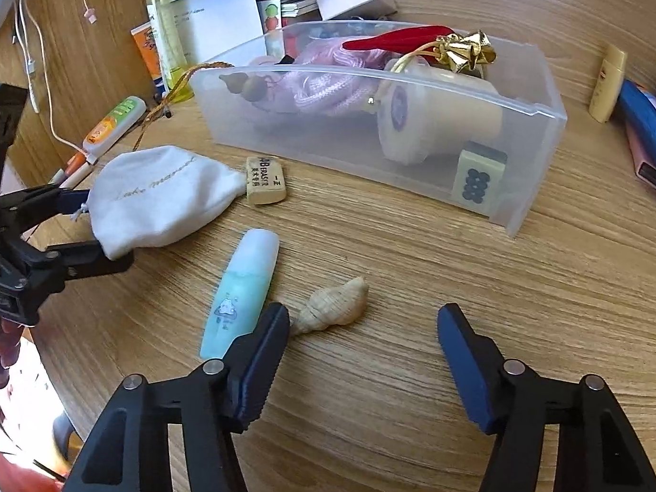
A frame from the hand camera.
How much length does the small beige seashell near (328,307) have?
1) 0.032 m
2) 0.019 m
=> 1
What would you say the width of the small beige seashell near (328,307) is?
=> 0.016 m.
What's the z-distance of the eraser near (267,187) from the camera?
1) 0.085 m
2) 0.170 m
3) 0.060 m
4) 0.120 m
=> 2
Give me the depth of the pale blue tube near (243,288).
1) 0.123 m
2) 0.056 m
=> 1
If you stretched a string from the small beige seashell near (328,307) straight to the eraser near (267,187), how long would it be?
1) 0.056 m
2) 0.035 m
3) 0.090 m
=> 3
